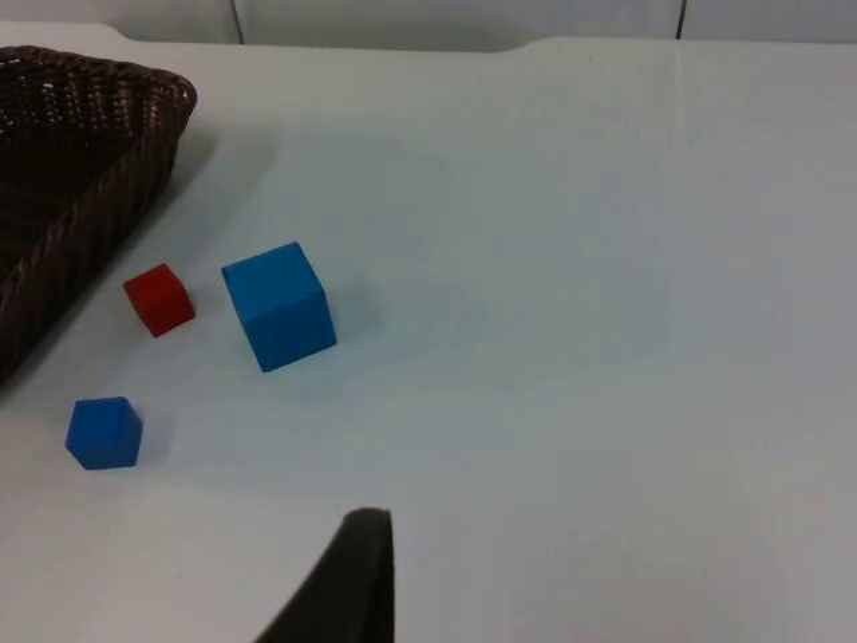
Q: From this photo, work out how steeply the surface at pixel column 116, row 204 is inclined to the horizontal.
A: approx. 77°
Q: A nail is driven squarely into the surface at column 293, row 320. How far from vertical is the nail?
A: approx. 89°
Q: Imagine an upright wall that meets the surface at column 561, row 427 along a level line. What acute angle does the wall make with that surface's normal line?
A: approx. 0°
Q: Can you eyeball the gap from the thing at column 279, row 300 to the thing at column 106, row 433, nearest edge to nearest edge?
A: approx. 7 cm
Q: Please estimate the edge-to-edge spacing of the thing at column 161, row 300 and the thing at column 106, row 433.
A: approx. 7 cm
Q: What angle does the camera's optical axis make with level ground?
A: approx. 48°
